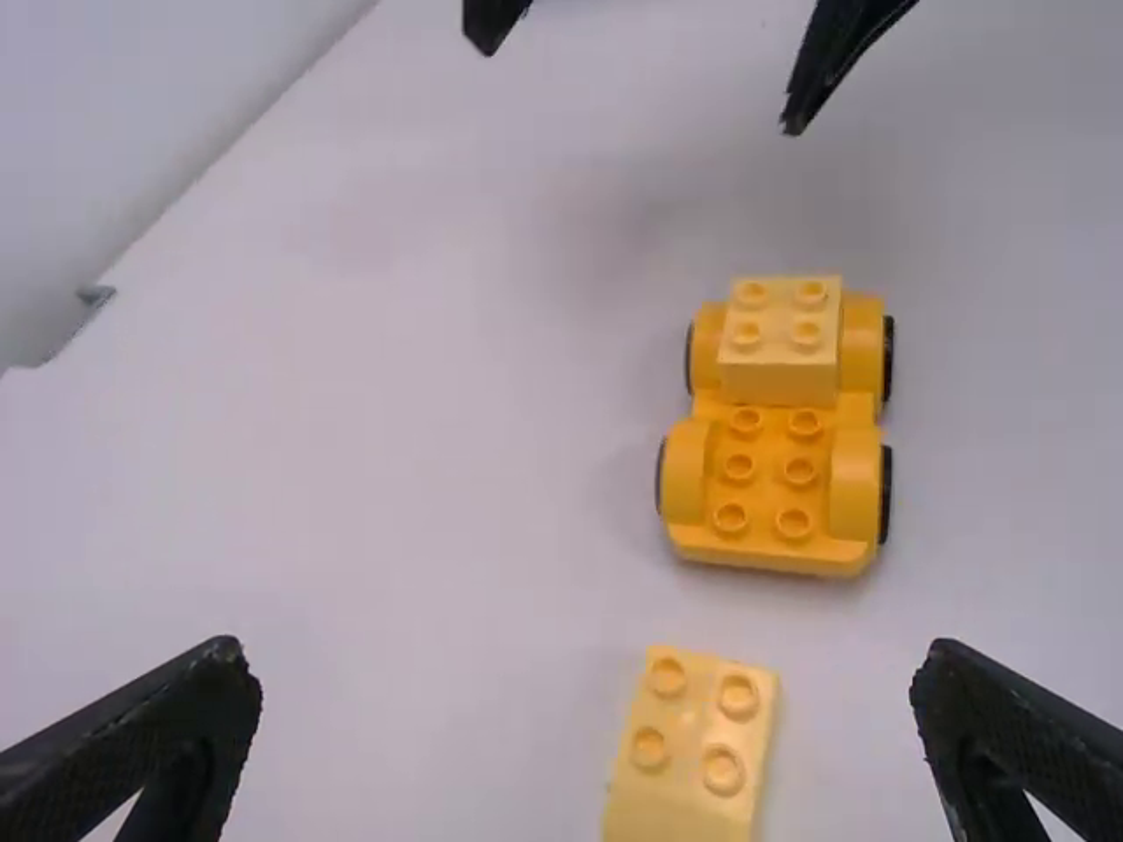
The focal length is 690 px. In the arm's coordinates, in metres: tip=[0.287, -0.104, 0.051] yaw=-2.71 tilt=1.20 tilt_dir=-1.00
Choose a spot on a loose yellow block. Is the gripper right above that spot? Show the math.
Loose yellow block: at (688, 746)
Spot straight below the gripper: (693, 796)
Offset right in the image ≈ 0.001 m
Offset up in the image ≈ 0.011 m
Image right, in the arm's axes = (cos(yaw), sin(yaw)) = (cos(-2.71), sin(-2.71)) = (-0.908, -0.418)
Image up, in the arm's axes = (-sin(yaw), cos(yaw)) = (0.418, -0.908)
Move = offset right × image right + offset up × image up = 0.001 × (-0.908, -0.418) + 0.011 × (0.418, -0.908) = (0.004, -0.010) m
Target = tip + move = (0.287, -0.104) + (0.004, -0.010) = (0.291, -0.114) m
Distance to move = √(0.004² + (-0.010)²) = 0.011 m
Lined up (within 0.02 m)? 0.011 < 0.02, so yes
